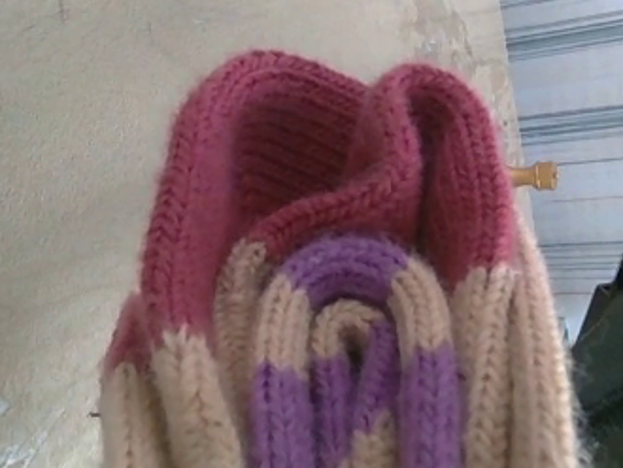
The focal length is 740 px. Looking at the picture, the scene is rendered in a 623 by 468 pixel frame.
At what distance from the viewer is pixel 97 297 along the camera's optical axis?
179 millimetres

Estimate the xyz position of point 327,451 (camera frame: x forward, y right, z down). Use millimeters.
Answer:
(66, 1, 19)

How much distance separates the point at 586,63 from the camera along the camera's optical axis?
577mm

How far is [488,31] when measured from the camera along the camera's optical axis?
1.633 feet

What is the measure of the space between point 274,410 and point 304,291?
12 mm

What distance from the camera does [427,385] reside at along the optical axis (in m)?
0.066

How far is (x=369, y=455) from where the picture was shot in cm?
6.5

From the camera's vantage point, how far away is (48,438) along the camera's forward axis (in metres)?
0.165

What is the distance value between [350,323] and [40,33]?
0.128 metres

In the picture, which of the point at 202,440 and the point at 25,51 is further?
the point at 25,51

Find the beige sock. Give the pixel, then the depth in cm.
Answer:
(350, 401), 6.9 cm

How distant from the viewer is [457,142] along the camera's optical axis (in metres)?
0.078

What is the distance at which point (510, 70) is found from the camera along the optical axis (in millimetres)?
603

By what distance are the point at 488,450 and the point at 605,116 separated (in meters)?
0.579

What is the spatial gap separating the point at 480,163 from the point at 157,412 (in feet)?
0.132

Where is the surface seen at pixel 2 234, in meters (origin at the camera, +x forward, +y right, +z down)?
(0.156, -0.065, 0.000)

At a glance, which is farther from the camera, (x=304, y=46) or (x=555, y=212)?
(x=555, y=212)

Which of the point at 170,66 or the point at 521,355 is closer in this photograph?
the point at 521,355
